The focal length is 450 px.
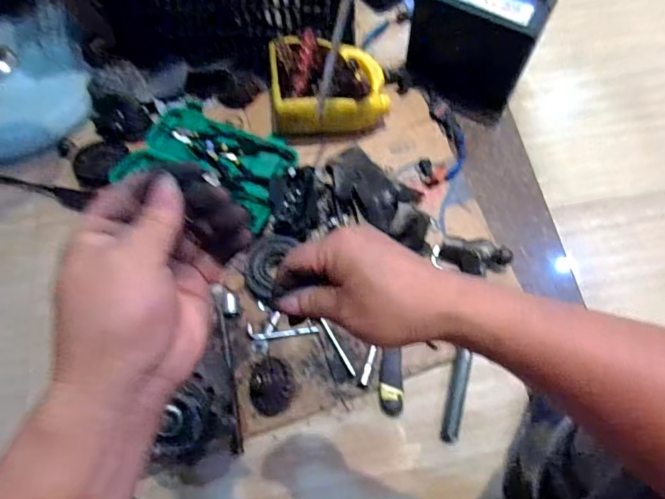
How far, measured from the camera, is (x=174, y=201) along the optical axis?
252 millimetres

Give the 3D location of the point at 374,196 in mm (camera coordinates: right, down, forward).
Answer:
(78, -97, 816)

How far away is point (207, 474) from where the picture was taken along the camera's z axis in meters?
0.689

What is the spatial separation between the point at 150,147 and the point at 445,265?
0.616 metres

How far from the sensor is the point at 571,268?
80.5cm

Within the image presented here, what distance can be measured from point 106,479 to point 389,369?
0.559m

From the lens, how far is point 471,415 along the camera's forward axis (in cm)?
69.3

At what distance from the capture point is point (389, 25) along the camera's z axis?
1.042 m

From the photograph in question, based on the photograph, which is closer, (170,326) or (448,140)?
(170,326)

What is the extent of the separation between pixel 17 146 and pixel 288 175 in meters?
0.555

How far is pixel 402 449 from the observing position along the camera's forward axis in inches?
27.53

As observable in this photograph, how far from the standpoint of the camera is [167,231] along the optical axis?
246 mm

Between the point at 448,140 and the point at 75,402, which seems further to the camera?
the point at 448,140

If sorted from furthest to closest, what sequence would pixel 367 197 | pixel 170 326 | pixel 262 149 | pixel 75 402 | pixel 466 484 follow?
pixel 262 149, pixel 367 197, pixel 466 484, pixel 170 326, pixel 75 402

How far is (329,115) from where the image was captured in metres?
0.837

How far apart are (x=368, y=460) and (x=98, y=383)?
58.4 cm

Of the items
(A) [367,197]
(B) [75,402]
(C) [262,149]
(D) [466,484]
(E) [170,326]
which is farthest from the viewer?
(C) [262,149]

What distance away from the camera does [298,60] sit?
0.860 meters

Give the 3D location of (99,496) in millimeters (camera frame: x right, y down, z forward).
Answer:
(-108, 115, 216)

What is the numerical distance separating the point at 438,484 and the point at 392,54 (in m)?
0.864

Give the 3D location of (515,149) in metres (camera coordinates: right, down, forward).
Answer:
(0.377, -0.205, 0.901)

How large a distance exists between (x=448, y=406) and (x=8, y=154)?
94.7 cm

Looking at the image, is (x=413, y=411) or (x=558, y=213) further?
(x=558, y=213)
